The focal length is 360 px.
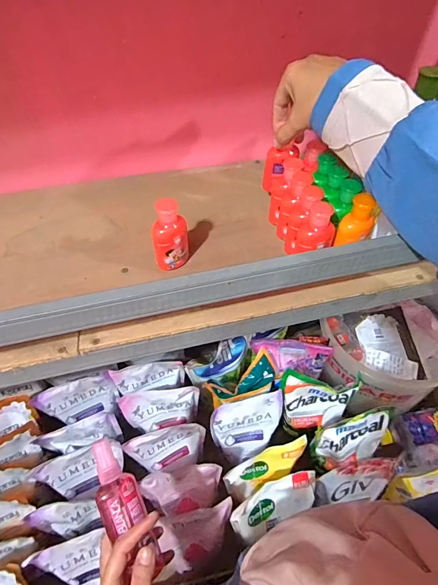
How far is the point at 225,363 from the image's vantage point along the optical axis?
0.705 metres

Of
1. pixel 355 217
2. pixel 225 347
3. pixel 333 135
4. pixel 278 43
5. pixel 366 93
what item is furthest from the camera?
pixel 225 347

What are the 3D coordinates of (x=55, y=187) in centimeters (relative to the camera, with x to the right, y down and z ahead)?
(-24.8, -15.9, 55.0)

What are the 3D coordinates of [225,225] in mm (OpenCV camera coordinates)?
(9, -94, 505)

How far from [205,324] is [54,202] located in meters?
0.311

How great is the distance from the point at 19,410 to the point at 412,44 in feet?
2.802

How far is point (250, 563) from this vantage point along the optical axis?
12.74 inches

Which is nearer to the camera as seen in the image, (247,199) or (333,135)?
(333,135)

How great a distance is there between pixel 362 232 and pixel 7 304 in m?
0.416

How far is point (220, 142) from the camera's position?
0.570m

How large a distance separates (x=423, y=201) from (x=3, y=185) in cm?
55.1

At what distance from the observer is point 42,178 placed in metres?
0.546

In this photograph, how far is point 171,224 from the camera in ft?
1.339

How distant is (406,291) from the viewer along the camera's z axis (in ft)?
1.397

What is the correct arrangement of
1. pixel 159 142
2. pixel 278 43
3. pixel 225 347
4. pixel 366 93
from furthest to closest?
pixel 225 347, pixel 159 142, pixel 278 43, pixel 366 93

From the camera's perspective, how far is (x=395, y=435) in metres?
0.715

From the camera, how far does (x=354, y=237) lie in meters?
0.413

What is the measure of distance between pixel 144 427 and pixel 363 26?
0.711 meters

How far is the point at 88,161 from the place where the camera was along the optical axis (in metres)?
0.546

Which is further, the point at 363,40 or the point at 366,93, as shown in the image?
the point at 363,40

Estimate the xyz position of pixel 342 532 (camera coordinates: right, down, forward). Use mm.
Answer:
(97, 188, 285)

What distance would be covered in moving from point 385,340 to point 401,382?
151 mm
